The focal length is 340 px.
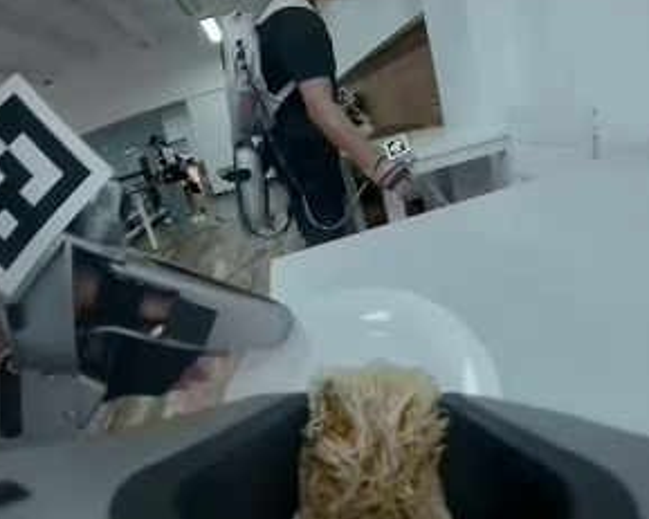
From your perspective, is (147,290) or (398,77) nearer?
(147,290)

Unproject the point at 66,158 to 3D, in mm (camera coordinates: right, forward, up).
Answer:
(-105, 118, 38)

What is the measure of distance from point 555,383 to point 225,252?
3236mm

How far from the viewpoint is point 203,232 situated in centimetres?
414.3

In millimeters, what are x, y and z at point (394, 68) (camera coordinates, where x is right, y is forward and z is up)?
(529, 2394, 1517)

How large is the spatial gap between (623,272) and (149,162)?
5648 millimetres

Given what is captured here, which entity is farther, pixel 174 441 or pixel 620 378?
pixel 620 378

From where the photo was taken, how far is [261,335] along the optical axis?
195mm

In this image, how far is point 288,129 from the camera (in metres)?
1.11

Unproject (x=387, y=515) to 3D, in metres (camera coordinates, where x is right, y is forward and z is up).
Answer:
(0.018, 0.095, -0.083)

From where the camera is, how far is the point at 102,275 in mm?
146

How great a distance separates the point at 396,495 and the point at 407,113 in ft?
8.95

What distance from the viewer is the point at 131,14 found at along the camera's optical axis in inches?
149.26

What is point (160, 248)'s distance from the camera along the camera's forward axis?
12.998ft

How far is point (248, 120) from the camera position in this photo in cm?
110.2

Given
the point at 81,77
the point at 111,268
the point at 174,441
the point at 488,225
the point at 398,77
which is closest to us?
the point at 174,441

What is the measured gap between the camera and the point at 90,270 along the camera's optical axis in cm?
14.1

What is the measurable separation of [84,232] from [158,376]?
0.321 feet

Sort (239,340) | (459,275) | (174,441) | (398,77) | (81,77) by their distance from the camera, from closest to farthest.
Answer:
1. (174,441)
2. (239,340)
3. (459,275)
4. (398,77)
5. (81,77)

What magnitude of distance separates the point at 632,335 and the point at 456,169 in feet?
5.52

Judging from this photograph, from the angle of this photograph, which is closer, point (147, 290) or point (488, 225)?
point (147, 290)

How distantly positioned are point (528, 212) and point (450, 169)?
148.7 centimetres

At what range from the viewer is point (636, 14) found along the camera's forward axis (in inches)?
22.08
